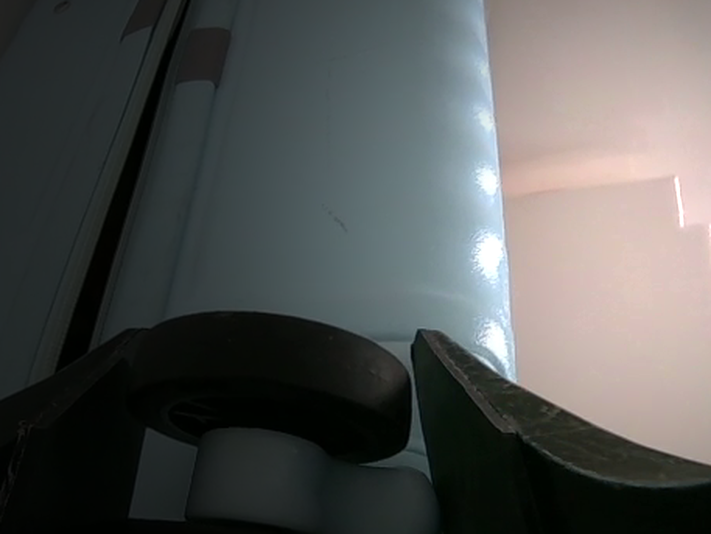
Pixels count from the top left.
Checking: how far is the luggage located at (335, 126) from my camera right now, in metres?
0.196

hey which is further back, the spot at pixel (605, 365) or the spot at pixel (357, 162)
spot at pixel (605, 365)

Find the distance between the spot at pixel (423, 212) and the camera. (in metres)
0.177

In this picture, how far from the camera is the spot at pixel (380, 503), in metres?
0.109

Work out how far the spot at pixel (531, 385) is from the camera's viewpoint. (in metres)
0.942

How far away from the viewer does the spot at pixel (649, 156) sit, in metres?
0.986

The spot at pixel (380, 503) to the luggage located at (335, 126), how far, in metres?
0.124

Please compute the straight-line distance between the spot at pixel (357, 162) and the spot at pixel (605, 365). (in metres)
0.826

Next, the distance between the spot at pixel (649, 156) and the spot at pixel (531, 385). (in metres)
0.404

